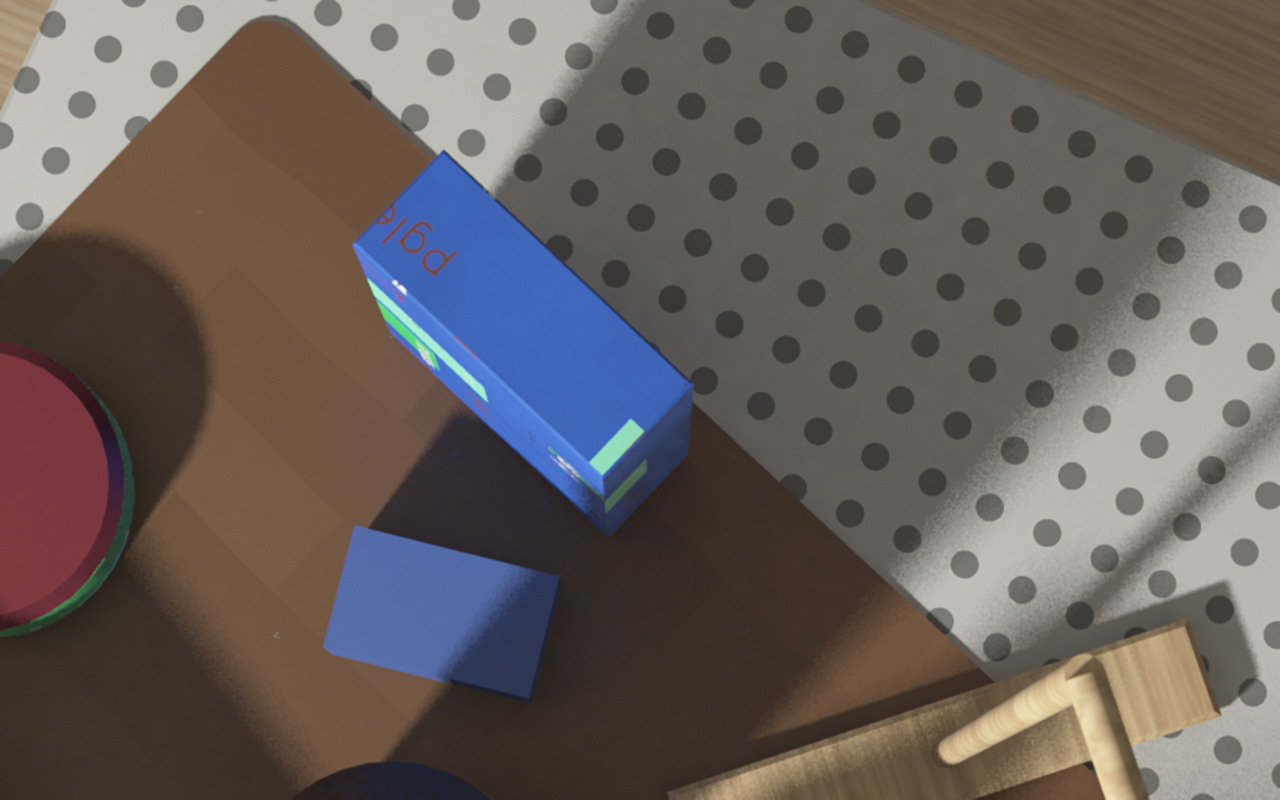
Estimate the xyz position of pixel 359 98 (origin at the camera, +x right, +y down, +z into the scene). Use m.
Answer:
(-0.083, -0.090, 1.342)

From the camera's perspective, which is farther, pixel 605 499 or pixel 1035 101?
pixel 1035 101

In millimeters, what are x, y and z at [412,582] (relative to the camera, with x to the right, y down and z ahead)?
(-65, 52, 1291)

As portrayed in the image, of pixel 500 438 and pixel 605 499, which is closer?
pixel 605 499

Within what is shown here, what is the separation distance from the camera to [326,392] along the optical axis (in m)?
1.33

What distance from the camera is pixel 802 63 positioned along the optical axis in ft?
4.41

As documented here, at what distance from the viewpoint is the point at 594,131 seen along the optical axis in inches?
52.86

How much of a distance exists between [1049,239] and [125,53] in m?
0.28

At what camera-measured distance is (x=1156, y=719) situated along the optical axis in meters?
1.31

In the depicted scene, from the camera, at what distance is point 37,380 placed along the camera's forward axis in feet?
4.26

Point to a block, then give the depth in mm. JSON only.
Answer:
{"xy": [443, 614], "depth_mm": 1290}

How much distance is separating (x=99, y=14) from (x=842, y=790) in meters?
0.32

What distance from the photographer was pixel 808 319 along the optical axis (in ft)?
4.38

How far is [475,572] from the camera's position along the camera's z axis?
1291 mm

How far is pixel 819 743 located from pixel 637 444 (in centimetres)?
18.6

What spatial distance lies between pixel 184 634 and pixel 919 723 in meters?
0.22

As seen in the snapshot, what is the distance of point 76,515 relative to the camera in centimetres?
129.3
